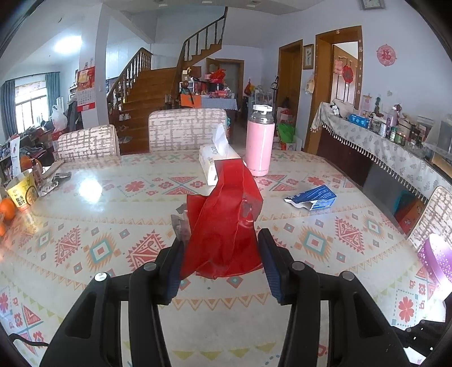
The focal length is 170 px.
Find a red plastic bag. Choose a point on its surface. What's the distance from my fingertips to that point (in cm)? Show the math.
Where the fingertips would meet: pixel (224, 233), depth ≈ 13.1 cm
Red plastic bag: pixel (222, 247), depth ≈ 10.7 cm
Forward = object depth − fingertip depth = 10.7 − 13.1 = -2.4 cm
Right of the fingertips ≈ -0.2 cm
Down from the fingertips ≈ 0.3 cm
Distance = √(forward² + right² + down²) = √((-2.4)² + (-0.2)² + 0.3²) = 2.4 cm
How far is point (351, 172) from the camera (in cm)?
132.1
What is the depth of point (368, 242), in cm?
25.1
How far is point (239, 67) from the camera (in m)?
3.94
